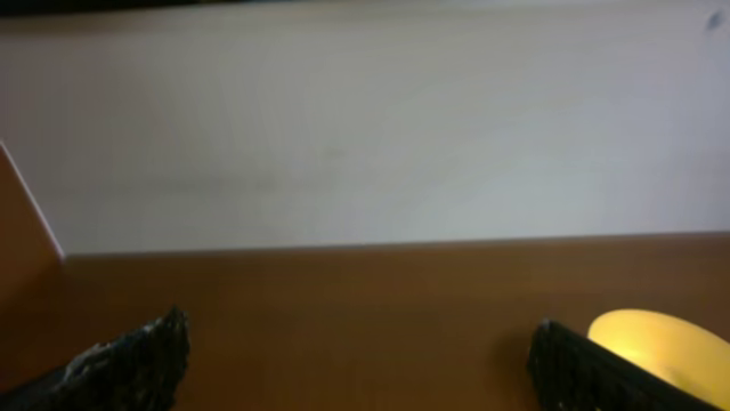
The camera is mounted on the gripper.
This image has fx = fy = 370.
The small yellow scoop sits 0.392 m from the gripper's fingertips.
